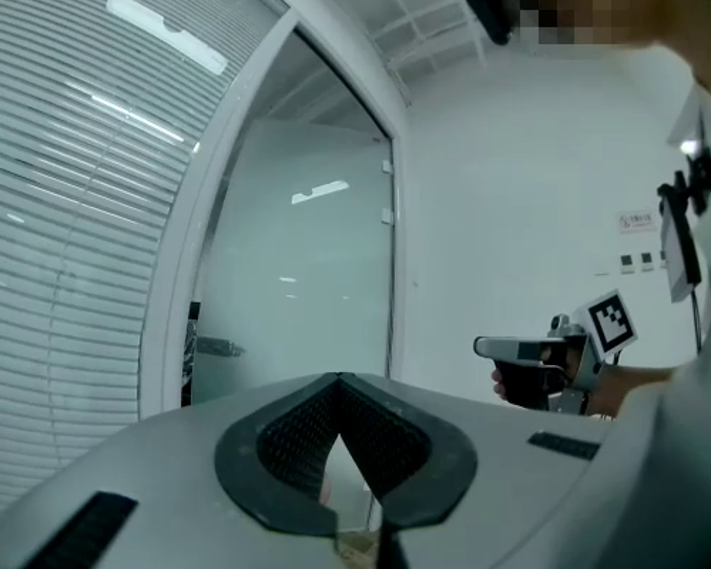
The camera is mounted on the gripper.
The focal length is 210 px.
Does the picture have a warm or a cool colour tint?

A cool, greenish-blue tint.

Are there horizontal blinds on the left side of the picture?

Yes, there are.

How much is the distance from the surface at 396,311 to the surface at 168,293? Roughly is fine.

It comes to 925 millimetres.

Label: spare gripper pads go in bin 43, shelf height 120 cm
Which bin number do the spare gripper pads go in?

Bin 43.

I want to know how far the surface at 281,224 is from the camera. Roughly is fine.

It's roughly 509 millimetres from the lens.

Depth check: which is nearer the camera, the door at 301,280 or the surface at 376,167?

I'd say the door at 301,280.

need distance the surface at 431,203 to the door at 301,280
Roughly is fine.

About 1039 millimetres apart.

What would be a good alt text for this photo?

A wide-angle view past a dark gripper toward a glass door, window blinds and a hand holding a device with a black-and-white square marker.

